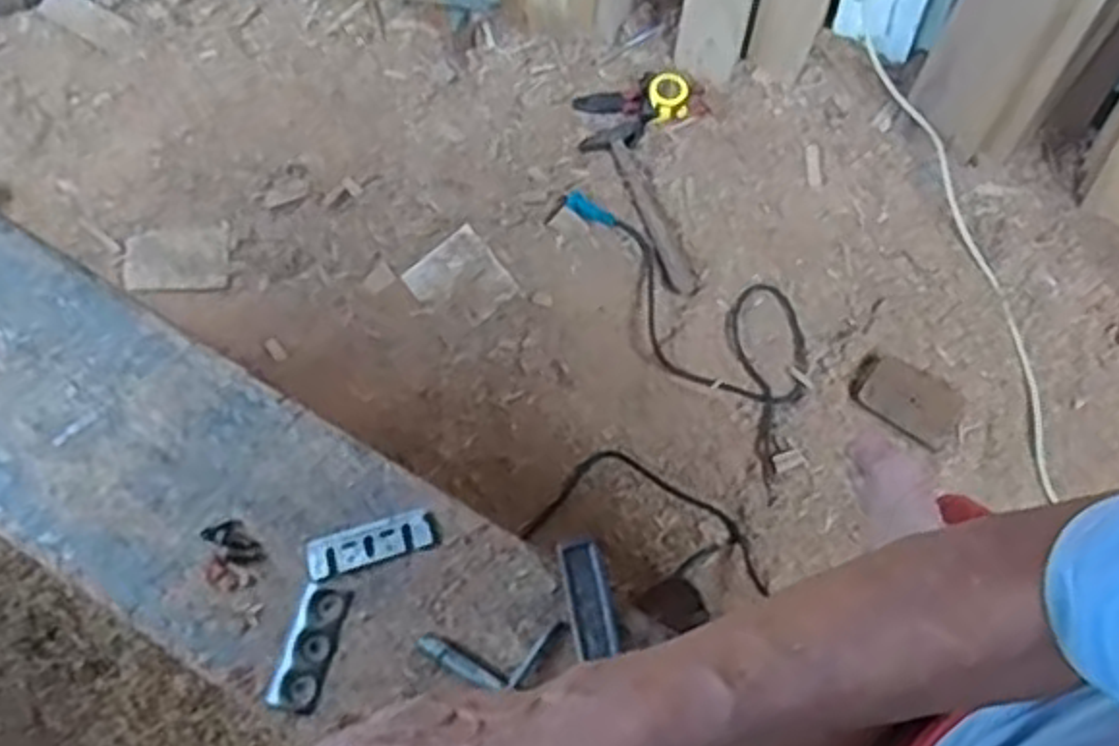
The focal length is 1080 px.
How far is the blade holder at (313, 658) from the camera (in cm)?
69.1
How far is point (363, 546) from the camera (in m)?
0.712
